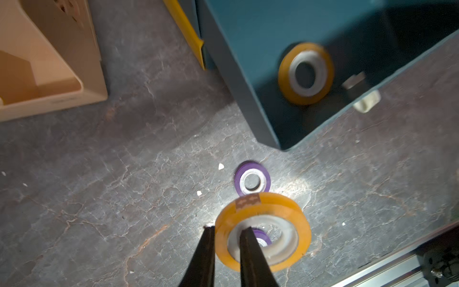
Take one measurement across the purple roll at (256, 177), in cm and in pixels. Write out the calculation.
Real size ≈ 5.2 cm
Edge pixels: (234, 181), (269, 175)
Size in the image = √((269 - 234)² + (181 - 175)²) = 36 px
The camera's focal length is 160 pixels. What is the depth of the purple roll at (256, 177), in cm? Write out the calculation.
Distance = focal length × real size / size in the image = 160 × 5.2 / 36 = 23.1 cm
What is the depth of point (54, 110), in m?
0.21
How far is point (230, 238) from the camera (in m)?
0.08
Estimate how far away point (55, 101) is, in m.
0.18
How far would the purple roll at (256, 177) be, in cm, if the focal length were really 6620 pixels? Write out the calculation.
Distance = focal length × real size / size in the image = 6620 × 5.2 / 36 = 956.2 cm
